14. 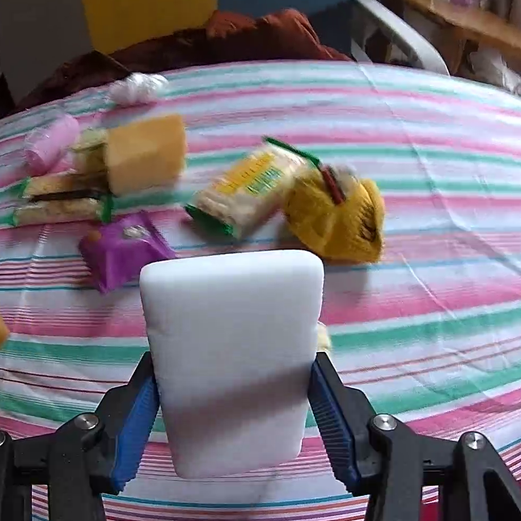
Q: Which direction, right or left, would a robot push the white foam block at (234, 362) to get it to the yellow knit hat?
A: right
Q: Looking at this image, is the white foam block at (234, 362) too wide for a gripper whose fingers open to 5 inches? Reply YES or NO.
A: NO
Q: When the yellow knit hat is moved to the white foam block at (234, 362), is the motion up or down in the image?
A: down
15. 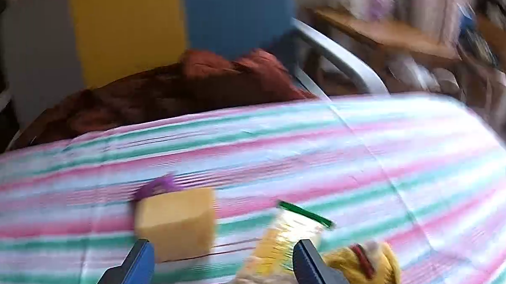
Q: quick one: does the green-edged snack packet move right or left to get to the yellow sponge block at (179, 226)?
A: left
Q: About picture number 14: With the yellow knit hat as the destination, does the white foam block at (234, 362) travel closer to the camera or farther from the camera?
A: farther
